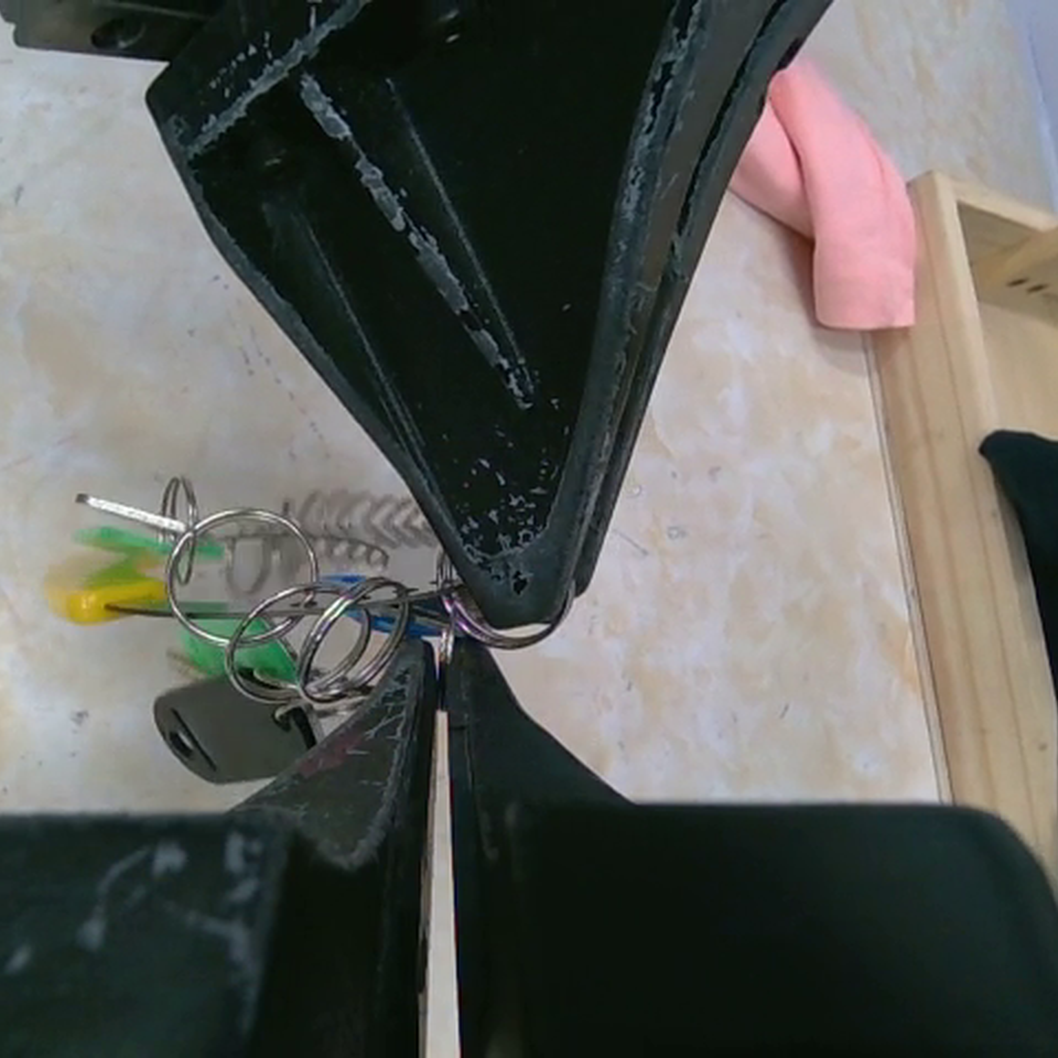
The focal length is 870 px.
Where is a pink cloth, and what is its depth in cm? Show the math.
Pixel: (812, 170)
Opposite edges: (796, 230), (893, 166)
Size in pixels = sqrt((893 - 796)^2 + (230 - 166)^2) = 116 px
Real size: about 5.2 cm
Distance = focal length * real size / size in pixels = 870 * 5.2 / 116 = 39.0 cm
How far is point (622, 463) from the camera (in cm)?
12.2
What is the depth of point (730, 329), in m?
0.394
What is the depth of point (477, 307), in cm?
10.9
